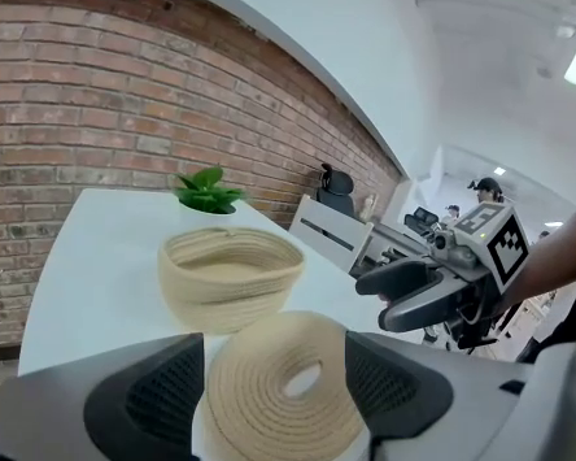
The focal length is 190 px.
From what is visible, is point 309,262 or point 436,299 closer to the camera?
point 436,299

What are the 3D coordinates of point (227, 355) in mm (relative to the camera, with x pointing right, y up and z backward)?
(-63, -134, -182)

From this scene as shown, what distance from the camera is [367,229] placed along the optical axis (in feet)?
2.546

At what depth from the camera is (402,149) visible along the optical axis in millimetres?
1786

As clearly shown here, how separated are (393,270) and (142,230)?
1.577ft

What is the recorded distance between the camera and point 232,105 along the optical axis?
0.680 m

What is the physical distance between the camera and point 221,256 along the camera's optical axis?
31.7 centimetres

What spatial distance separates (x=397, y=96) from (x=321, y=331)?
5.845 feet

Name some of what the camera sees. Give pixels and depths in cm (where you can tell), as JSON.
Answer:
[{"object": "basket", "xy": [231, 278], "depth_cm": 19.4}, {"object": "lid", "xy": [258, 422]}]

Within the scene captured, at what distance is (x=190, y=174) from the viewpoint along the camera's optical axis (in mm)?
685

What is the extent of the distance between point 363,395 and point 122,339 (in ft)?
0.765

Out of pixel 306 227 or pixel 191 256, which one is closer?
pixel 191 256

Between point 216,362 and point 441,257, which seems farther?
point 441,257

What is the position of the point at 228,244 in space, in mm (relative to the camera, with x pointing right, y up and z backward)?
(-99, -24, -317)

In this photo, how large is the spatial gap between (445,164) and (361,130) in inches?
192.07

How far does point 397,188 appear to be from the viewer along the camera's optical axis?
8.605ft

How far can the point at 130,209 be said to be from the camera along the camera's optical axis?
0.424 meters

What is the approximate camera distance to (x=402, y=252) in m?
1.317
